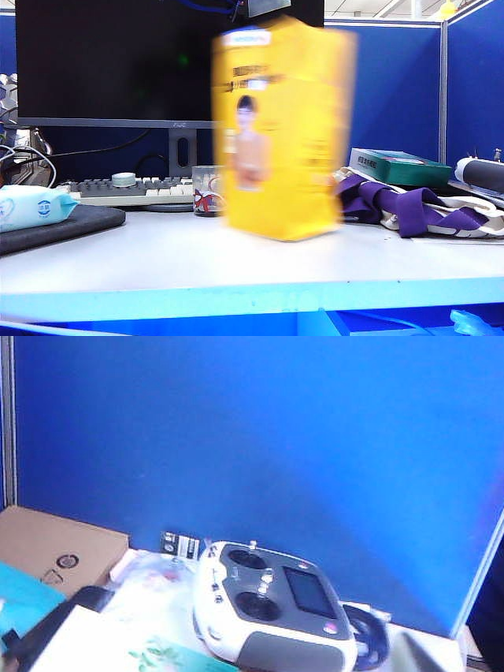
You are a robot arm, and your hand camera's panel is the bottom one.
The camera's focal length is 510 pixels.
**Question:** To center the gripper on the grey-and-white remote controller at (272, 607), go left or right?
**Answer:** right

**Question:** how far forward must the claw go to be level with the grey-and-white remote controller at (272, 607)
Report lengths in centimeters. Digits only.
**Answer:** 28.6

